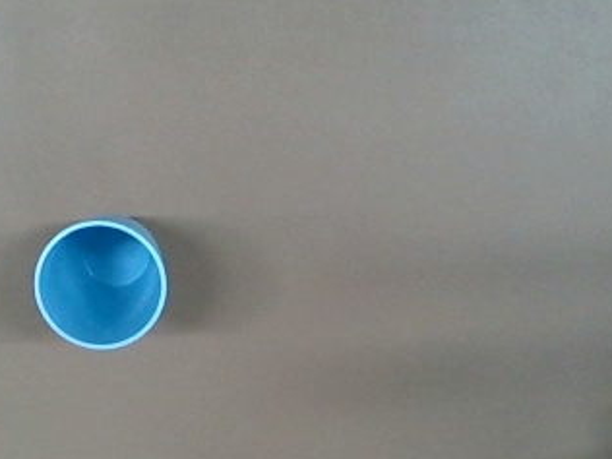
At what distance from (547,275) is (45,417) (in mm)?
392

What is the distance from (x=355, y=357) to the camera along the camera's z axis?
1.886ft

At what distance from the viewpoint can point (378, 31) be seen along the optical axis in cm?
54.0

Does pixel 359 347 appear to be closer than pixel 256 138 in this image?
No

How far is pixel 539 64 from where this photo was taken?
56.1cm

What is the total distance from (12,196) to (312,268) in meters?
0.225

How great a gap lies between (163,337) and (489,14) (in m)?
0.326

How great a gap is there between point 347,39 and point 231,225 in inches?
6.03

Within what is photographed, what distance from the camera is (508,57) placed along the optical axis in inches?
21.93

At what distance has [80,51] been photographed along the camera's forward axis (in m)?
0.509

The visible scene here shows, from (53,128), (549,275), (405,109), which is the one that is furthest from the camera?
(549,275)

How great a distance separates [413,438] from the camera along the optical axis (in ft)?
1.944

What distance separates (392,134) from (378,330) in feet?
0.476

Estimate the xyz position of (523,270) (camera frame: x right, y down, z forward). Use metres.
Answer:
(0.159, 0.031, 0.584)

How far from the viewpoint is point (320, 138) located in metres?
0.545

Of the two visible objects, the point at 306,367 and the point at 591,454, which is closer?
the point at 306,367

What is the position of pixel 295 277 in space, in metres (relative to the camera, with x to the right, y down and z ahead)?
(-0.009, 0.036, 0.558)

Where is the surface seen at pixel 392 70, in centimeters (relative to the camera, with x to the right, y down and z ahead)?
(5.8, -11.1, 54.6)

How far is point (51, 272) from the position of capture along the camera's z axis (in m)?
0.461

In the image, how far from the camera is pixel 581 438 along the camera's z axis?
2.013 ft

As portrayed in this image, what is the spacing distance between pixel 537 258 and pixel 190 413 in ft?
0.931

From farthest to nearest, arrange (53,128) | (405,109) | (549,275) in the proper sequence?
(549,275)
(405,109)
(53,128)

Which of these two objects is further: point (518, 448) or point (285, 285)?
point (518, 448)
